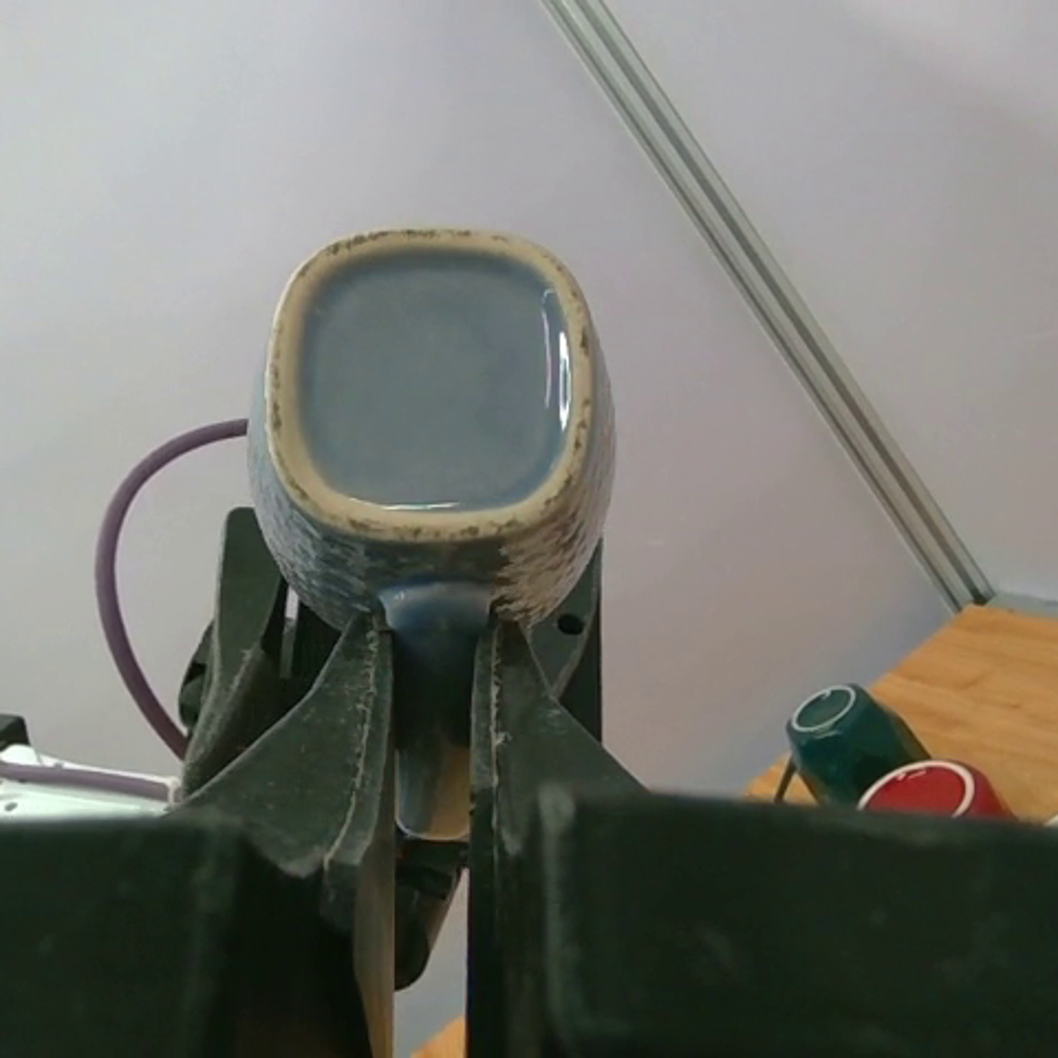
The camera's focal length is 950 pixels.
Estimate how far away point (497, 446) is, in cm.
12.4
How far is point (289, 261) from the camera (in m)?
0.82
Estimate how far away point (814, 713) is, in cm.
64.2
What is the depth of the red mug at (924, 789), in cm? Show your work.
Physical size ≈ 7.0 cm
Opposite edges: (867, 789), (992, 789)
Size in pixels = 992 - 867 = 125 px
Depth = focal length * physical size / size in pixels = 950 * 7.0 / 125 = 53.2 cm
